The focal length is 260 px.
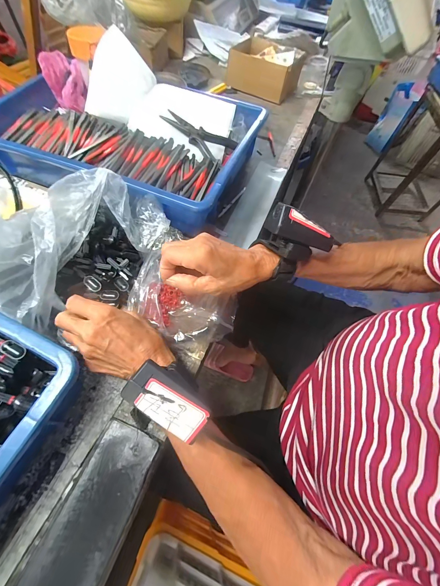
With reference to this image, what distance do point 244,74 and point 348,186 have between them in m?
1.143

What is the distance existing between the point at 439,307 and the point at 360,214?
135.5 centimetres

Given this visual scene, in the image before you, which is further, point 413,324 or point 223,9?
point 223,9

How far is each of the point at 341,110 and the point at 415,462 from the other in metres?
0.617

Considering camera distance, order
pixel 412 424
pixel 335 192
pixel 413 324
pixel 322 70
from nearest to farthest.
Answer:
1. pixel 412 424
2. pixel 413 324
3. pixel 322 70
4. pixel 335 192

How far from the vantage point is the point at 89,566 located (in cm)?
20.3

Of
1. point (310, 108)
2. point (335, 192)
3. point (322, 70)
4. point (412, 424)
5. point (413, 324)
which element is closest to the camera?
point (412, 424)

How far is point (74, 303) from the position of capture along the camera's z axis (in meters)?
0.245

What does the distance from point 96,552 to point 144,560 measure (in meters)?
0.365

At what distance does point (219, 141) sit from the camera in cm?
45.7

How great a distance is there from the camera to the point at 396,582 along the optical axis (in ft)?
0.550

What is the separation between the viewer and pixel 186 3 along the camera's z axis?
59.1 centimetres

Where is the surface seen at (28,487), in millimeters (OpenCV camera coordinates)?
(-180, 181, 232)

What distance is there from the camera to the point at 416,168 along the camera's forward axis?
1.089 metres

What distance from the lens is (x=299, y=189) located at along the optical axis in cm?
79.7

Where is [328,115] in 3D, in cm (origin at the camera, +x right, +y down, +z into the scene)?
(23.0, -38.5, 56.0)

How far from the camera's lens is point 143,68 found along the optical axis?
411 millimetres

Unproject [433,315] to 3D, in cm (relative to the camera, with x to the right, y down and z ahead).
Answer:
(17.5, 1.8, 22.2)

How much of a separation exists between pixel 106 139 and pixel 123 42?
0.508 ft

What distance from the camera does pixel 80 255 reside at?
0.309 m

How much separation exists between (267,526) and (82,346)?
214 mm

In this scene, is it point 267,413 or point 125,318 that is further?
point 267,413
